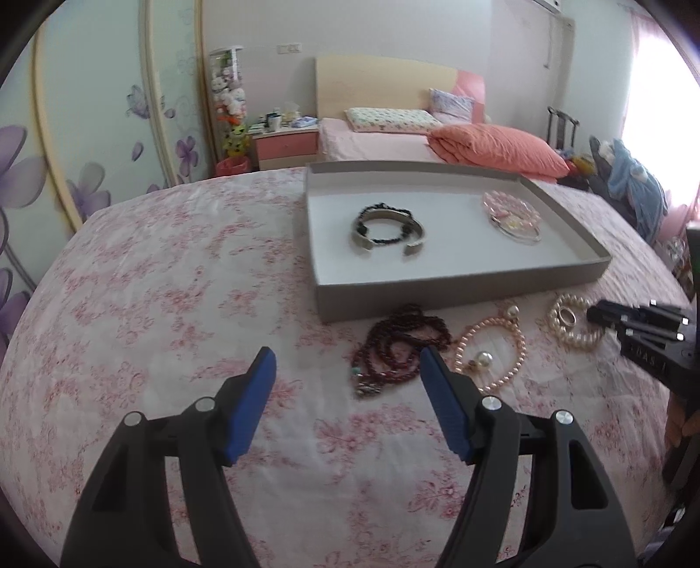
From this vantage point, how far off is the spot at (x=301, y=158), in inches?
Close to 69.5 inches.
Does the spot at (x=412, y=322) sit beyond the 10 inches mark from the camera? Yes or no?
no
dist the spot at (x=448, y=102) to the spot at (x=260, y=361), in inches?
My estimate is 92.5 inches.
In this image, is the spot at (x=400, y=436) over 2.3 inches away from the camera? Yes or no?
yes
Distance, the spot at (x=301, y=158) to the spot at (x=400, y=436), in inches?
Roughly 76.8 inches in a straight line.
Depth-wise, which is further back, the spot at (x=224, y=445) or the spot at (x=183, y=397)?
It's the spot at (x=183, y=397).
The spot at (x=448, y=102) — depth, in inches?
Somewhere near 66.8 inches.
